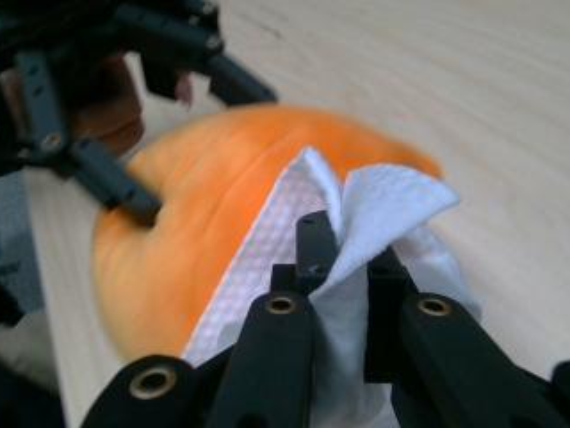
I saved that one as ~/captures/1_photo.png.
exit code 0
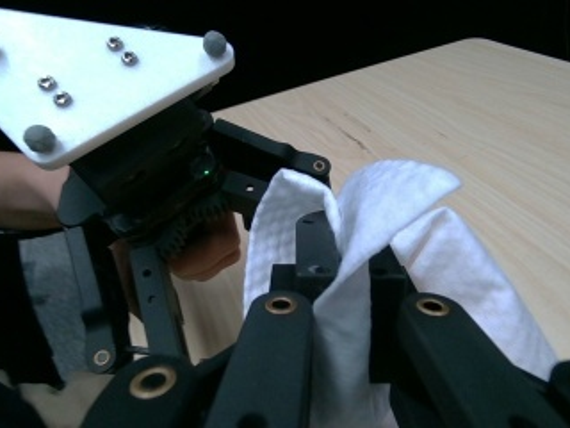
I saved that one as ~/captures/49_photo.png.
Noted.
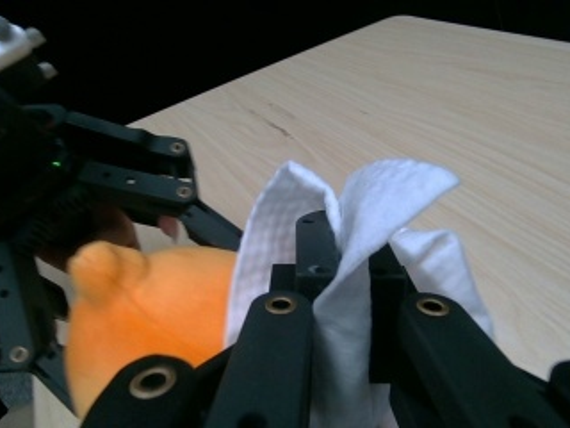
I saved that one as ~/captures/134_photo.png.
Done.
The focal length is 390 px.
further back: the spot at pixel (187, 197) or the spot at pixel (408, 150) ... spot at pixel (408, 150)
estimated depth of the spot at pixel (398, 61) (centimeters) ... 48.8
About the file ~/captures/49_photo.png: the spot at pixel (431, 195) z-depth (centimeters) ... 8.2
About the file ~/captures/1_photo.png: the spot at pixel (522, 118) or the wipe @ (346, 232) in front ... wipe @ (346, 232)
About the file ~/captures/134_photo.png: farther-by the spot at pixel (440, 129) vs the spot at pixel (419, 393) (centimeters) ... 28.9
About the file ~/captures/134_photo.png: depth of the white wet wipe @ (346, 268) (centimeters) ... 7.4
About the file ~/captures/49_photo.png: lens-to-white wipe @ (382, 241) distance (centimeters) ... 7.7
